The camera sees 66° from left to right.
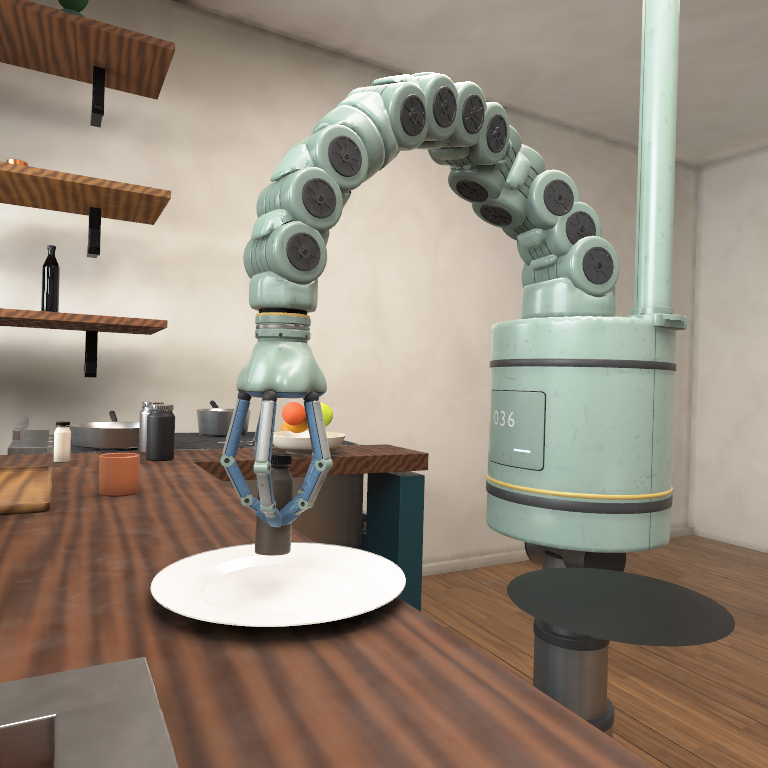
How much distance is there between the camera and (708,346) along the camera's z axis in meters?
4.76

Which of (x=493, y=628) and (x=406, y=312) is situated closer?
(x=493, y=628)

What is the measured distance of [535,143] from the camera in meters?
4.03

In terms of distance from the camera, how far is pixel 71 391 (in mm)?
2715

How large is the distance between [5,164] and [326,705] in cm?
225.5

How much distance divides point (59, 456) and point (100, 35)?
161.4 cm

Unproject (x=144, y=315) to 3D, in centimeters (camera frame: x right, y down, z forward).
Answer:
(-115.3, -33.0, 285.9)

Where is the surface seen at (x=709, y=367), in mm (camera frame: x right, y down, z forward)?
(2605, -132, 4753)

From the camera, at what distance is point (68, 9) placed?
227.6 cm

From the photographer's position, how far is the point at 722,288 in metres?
4.67

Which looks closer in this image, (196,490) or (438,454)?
(196,490)

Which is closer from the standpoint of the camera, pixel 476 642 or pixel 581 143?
pixel 476 642

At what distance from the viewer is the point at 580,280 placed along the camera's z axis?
0.90 metres

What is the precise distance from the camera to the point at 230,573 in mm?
718

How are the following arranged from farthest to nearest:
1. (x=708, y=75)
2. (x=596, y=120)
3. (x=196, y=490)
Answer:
(x=596, y=120) → (x=708, y=75) → (x=196, y=490)

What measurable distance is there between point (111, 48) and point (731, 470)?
4794mm

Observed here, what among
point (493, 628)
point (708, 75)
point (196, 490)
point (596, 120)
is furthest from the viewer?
point (596, 120)

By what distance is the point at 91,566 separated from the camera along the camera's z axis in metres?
0.75

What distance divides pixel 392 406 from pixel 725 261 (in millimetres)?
3065

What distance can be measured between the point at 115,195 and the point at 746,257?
440.6cm

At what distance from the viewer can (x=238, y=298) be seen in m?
3.08

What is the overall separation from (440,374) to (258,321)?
10.158 feet

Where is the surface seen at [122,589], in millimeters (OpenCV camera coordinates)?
(-294, 231, 669)
